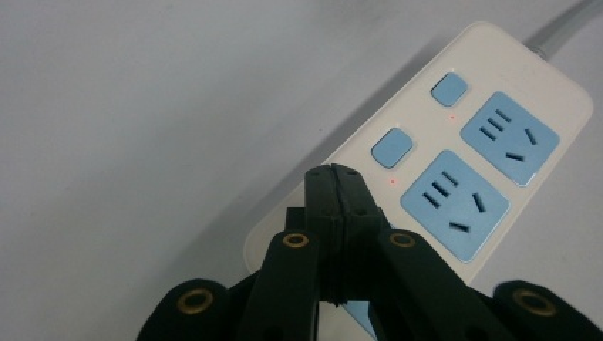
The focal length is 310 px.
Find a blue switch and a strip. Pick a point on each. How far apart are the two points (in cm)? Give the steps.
Blue switch: at (393, 148), depth ~ 12.8 cm
Strip: at (497, 142), depth ~ 13.2 cm
Offset across the image ~ 4.6 cm
Depth offset = 13.2 - 12.8 = 0.4 cm
Distance = sqrt(offset across the image**2 + depth offset**2) = sqrt(4.6**2 + 0.4**2) = 4.6 cm
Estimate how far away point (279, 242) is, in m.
0.071
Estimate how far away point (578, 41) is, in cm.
19.4
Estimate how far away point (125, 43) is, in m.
0.171
